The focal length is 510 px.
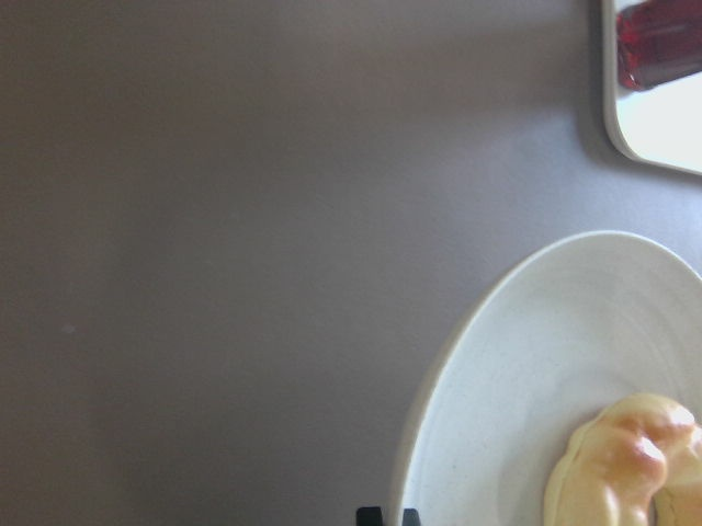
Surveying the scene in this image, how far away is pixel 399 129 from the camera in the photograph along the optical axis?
0.297 metres

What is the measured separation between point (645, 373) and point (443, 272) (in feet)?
0.384

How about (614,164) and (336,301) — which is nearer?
(336,301)

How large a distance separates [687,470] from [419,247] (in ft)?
0.536

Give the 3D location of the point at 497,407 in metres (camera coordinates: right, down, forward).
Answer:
(0.053, 0.051, 0.185)

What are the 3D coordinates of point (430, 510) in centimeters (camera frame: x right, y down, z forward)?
(2.5, 7.6, 15.9)

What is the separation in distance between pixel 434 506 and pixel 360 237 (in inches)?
5.80

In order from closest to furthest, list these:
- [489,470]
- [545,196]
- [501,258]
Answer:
[489,470] < [501,258] < [545,196]

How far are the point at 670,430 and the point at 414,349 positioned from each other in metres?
0.126

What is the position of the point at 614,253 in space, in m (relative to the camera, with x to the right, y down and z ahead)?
(0.106, -0.005, 0.205)

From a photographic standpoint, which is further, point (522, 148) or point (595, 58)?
point (595, 58)

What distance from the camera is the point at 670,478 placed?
0.205 metres

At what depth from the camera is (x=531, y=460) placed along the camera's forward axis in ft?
0.633

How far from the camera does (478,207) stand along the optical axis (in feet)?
1.074

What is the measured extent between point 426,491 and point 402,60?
0.239 metres

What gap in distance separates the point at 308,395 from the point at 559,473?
114mm

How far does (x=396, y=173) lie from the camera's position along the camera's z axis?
0.962ft

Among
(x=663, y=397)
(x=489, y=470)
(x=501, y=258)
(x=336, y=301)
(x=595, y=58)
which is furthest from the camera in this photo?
(x=595, y=58)

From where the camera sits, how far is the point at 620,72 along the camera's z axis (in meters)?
0.400

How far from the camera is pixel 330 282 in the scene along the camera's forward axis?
261 mm

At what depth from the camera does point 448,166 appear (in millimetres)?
315

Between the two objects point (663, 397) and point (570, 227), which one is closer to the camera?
point (663, 397)

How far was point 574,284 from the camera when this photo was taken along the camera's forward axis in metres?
0.204
